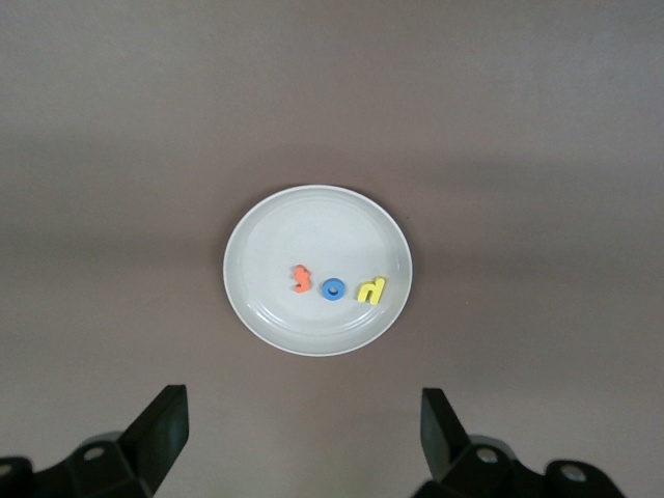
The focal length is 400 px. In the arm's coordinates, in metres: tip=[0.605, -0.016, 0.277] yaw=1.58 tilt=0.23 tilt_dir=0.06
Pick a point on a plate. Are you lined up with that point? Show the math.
Plate: pixel (326, 239)
Spot straight below the gripper: (317, 218)
Gap right in the picture ~ 0.008 m
Gap up in the picture ~ -0.024 m
Picture right, in the arm's axes = (cos(yaw), sin(yaw)) = (cos(1.58), sin(1.58)) = (-0.009, 1.000)
Picture up, in the arm's axes = (-sin(yaw), cos(yaw)) = (-1.000, -0.009)
Move = gap right * picture right + gap up * picture up = 0.008 * (-0.009, 1.000) + (-0.024) * (-1.000, -0.009) = (0.024, 0.008) m
Target = tip + move = (0.605, -0.016) + (0.024, 0.008) = (0.629, -0.008) m
Length of the move = sqrt(0.024**2 + 0.008**2) = 0.025 m
Lined up (within 0.02 m)? 0.025 >= 0.02, so no
